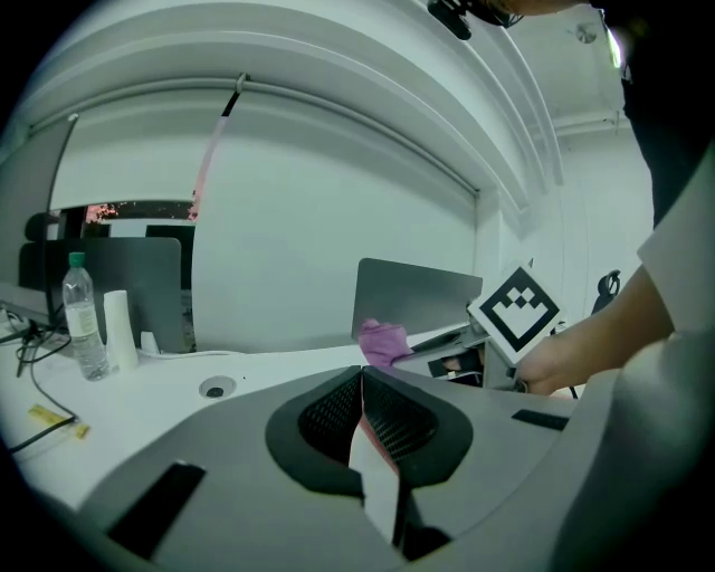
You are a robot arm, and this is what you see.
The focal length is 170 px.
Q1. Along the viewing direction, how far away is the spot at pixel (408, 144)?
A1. 0.778 metres.

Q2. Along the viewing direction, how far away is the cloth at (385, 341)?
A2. 0.212 metres.

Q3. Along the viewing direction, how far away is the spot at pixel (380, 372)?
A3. 0.096 metres.

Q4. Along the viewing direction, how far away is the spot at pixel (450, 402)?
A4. 0.060 metres.

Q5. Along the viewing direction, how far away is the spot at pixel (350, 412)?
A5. 0.088 metres.

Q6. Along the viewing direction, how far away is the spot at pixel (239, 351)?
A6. 0.532 metres.

